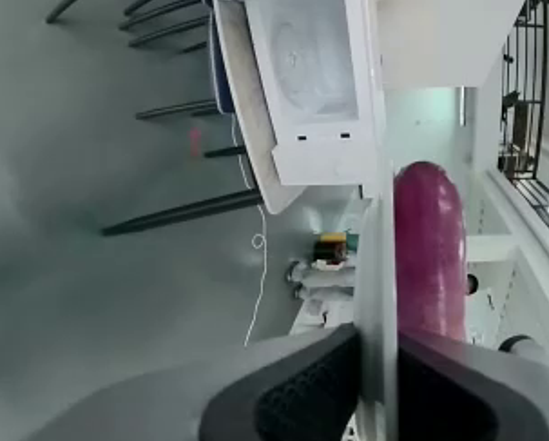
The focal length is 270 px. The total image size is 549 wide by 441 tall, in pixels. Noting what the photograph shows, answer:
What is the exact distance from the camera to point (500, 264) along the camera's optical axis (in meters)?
2.606

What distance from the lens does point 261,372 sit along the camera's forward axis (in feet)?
0.263

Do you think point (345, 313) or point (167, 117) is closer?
point (167, 117)

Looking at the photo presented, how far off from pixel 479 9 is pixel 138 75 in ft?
11.005

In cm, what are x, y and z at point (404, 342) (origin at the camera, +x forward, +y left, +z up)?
(8.5, -4.3, -4.5)

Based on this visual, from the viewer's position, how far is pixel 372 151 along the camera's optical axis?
55.4 centimetres

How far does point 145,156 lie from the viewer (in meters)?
1.163

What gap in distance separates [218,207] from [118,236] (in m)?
0.527

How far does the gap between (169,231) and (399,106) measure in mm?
5099

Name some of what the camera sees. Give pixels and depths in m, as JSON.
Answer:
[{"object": "eggplant", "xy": [426, 244], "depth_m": 0.111}]

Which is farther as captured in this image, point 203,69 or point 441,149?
point 441,149

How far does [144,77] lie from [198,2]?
1.280 feet

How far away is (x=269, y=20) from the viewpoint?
19.35 inches

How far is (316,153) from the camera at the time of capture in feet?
1.991

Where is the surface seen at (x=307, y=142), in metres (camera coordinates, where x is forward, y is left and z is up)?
(0.606, -0.068, 0.176)

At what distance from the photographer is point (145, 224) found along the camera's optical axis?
91.3 cm

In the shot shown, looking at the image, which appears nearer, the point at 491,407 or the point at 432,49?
the point at 491,407

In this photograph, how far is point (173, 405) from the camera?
0.220ft
